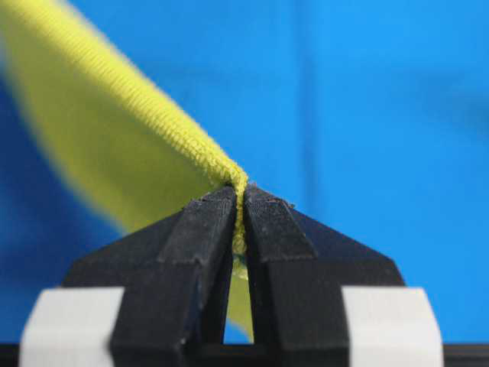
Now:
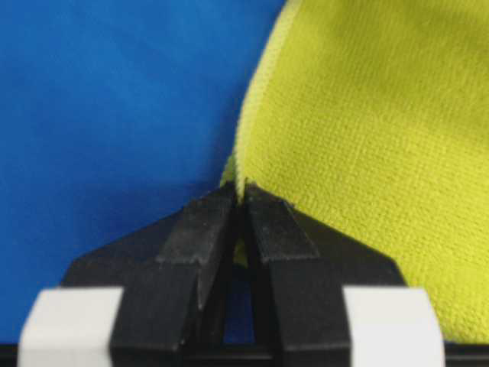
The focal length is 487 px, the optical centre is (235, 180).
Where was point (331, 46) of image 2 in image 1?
out of view
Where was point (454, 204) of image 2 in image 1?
out of view
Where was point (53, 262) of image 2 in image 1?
out of view
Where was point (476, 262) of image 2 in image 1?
out of view
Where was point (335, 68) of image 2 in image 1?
out of view
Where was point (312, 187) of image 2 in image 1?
out of view
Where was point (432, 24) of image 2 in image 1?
out of view
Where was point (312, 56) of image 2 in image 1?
out of view
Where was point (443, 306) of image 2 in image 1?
out of view
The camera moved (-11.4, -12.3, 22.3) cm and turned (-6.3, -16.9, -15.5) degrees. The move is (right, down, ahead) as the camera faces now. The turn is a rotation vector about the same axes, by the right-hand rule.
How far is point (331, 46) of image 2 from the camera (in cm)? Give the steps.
In image 1: out of view, so can't triangulate
Estimated depth ≈ 17.5 cm
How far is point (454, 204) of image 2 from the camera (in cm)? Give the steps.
In image 1: out of view, so can't triangulate
Estimated depth ≈ 15.9 cm
